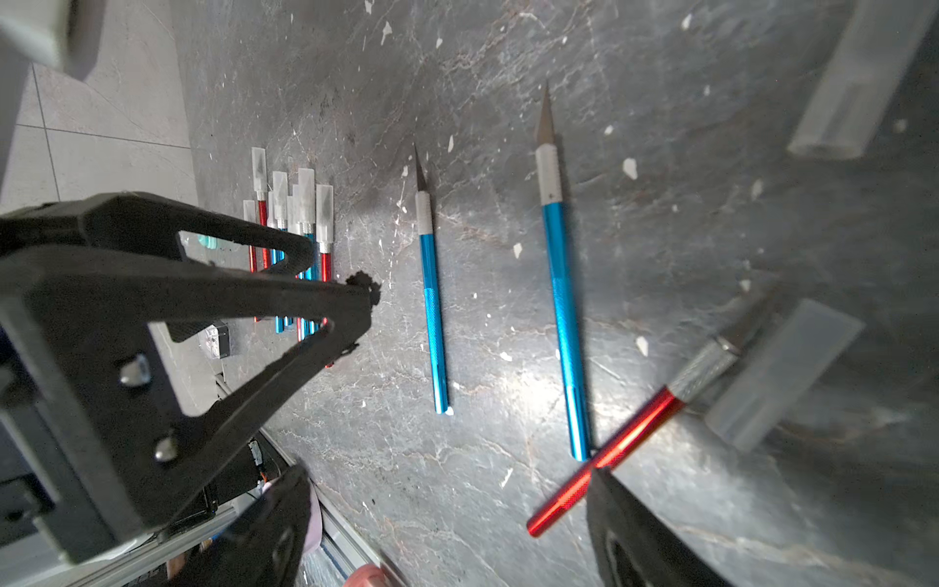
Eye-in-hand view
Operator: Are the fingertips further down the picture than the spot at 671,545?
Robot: Nope.
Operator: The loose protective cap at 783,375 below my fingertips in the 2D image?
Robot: Nope.
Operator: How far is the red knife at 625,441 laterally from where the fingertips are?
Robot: 6.2cm to the right.
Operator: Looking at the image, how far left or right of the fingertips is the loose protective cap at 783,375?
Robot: 9.0cm to the right.
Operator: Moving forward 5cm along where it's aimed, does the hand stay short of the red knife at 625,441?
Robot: Nope.
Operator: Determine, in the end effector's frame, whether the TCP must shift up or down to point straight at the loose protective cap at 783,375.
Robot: Up.
